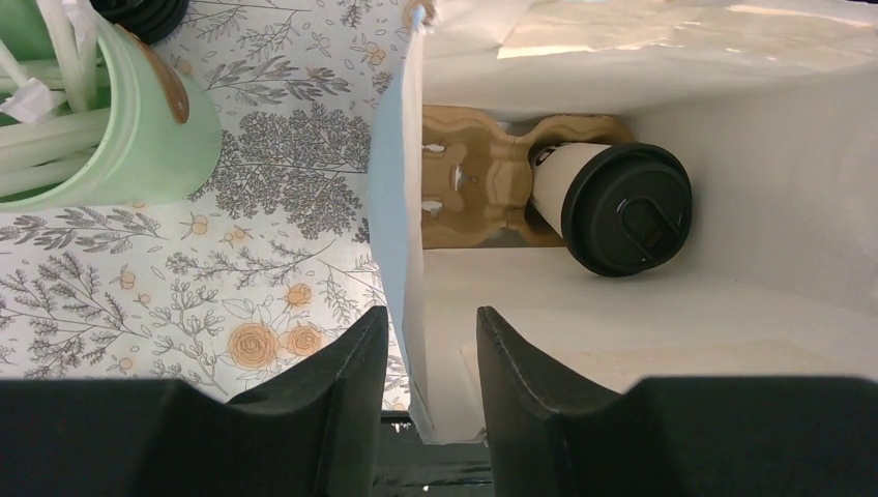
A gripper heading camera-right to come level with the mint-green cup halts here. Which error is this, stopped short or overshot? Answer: overshot
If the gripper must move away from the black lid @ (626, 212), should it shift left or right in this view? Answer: left
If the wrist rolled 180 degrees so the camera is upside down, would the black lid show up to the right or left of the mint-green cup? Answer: left
